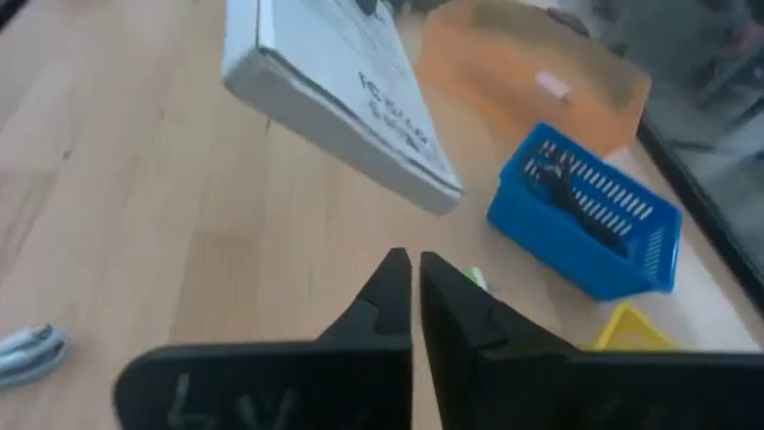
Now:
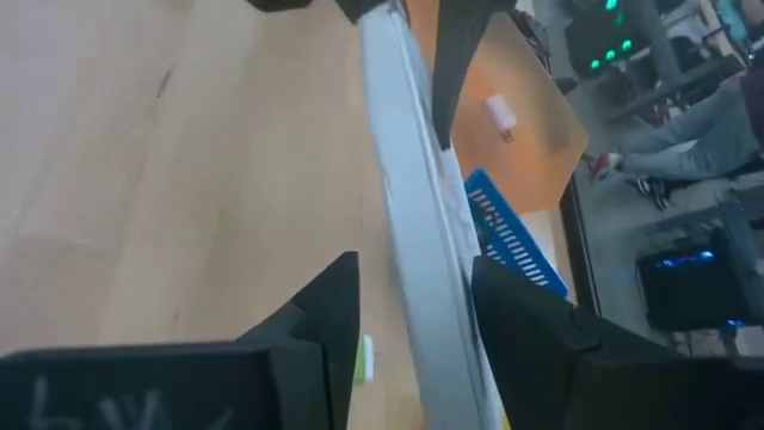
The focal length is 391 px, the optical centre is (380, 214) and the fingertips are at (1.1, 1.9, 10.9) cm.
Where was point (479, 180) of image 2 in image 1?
[543, 133]
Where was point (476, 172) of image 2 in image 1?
[538, 126]
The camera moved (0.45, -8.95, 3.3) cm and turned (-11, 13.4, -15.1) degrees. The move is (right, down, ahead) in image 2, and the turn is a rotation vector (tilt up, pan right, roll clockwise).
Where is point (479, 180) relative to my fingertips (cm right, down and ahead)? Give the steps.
Same point in image 1: (543, 133)
Lens distortion: small
Corrected for the turn = (543, 133) rotated by (11, -13.4, 15.1) degrees = (474, 94)
Parallax in y = 94 - 180 = -86 px
Pixels from centre = 94 - 214 = -120 px
Depth = (focal length · move down - pixels from centre · move ahead) / parallax = (391 · (-8.95) - (-120) · 3.3) / (-86) = (-3499.45 - (-396)) / (-86) = -3103.45 / (-86) = 36.1 cm
Right of the camera = (x - centre x) · depth / focal length = (479 - 380) · 36.1 / 391 = 9.1 cm
Down from the camera = (y - centre y) · depth / focal length = (180 - 214) · 36.1 / 391 = -3.1 cm
From the fingertips = (right, down, depth) - fingertips = (9.1, -3.1, 36.1) - (1.1, 1.9, 10.9) = (8.0, -5.0, 25.2) cm
Between the fingers? no
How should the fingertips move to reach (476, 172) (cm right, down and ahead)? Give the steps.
Same point in image 1: (538, 126)
Lens distortion: small
Corrected for the turn = (538, 126) rotated by (11, -13.4, 15.1) degrees = (472, 85)
Parallax in y = 85 - 172 = -87 px
Pixels from centre = 85 - 214 = -129 px
Depth = (focal length · move down - pixels from centre · move ahead) / parallax = (391 · (-8.95) - (-129) · 3.3) / (-87) = (-3499.45 - (-425.7)) / (-87) = -3073.75 / (-87) = 35.3 cm
Right of the camera = (x - centre x) · depth / focal length = (476 - 380) · 35.3 / 391 = 8.7 cm
Down from the camera = (y - centre y) · depth / focal length = (172 - 214) · 35.3 / 391 = -3.8 cm
From the fingertips = (right, down, depth) - fingertips = (8.7, -3.8, 35.3) - (1.1, 1.9, 10.9) = (7.6, -5.7, 24.4) cm
Between the fingers? no
